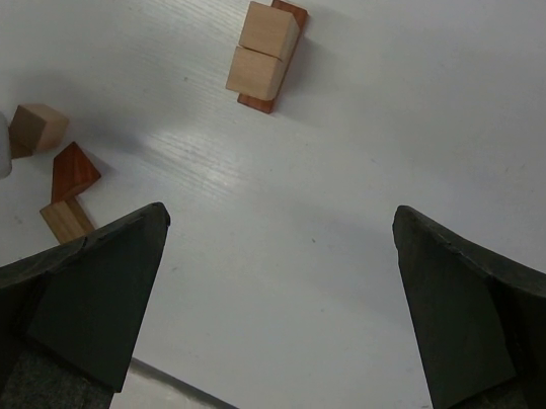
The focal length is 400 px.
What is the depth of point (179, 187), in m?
0.368
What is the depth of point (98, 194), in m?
0.377
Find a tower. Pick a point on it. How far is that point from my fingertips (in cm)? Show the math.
Where the fingertips would meet: at (278, 213), depth ≈ 14.9 cm
Tower: at (264, 60), depth ≈ 26.8 cm
Ahead = object depth - fingertip depth = 26.8 - 14.9 = 11.9 cm
Right of the fingertips ≈ -1.4 cm
Down from the fingertips ≈ -8.8 cm
Straight-line distance = sqrt(ahead^2 + right^2 + down^2) = sqrt(11.9^2 + (-1.4)^2 + (-8.8)^2) = 14.9 cm
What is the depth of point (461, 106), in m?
0.332
